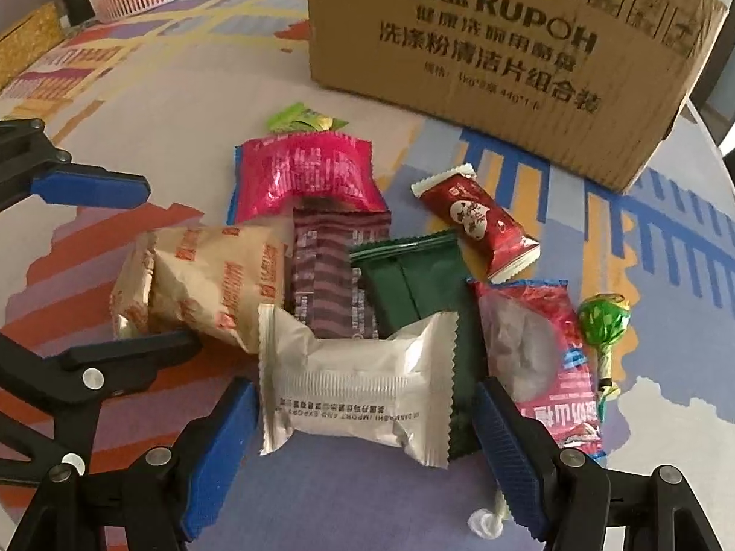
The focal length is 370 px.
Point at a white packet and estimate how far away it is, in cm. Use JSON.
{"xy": [388, 392], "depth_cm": 10.2}
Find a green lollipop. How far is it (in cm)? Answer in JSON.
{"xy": [602, 316], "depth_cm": 13.1}
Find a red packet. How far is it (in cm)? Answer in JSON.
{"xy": [451, 193], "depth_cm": 16.4}
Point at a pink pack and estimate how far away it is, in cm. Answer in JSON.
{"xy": [277, 169], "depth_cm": 15.9}
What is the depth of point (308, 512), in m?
0.111
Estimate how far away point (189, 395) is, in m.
0.130
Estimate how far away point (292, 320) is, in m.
0.118
